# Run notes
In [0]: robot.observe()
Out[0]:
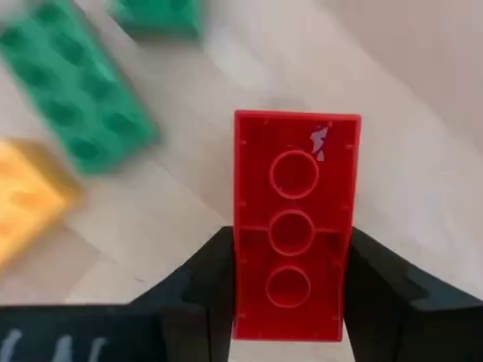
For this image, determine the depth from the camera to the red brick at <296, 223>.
8.6 centimeters
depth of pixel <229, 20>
13.7 centimeters
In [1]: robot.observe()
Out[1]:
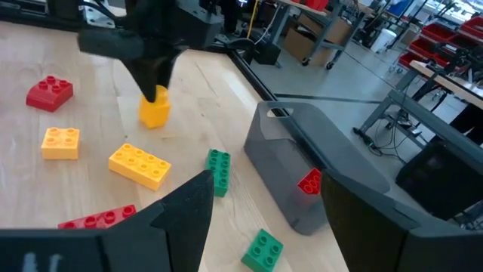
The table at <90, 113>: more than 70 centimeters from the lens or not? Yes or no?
No
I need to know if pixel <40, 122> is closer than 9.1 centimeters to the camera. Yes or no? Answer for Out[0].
No
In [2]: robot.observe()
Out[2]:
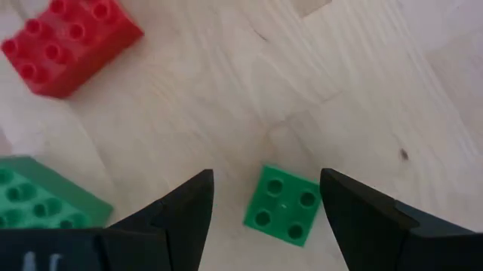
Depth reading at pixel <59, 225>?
12.5 centimeters
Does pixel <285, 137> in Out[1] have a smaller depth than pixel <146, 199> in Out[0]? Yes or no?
No
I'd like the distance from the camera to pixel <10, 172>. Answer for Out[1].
24.5 centimeters
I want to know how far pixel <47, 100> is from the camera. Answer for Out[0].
11.9 centimeters
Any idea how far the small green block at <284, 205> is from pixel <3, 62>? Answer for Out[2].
18.7 centimeters
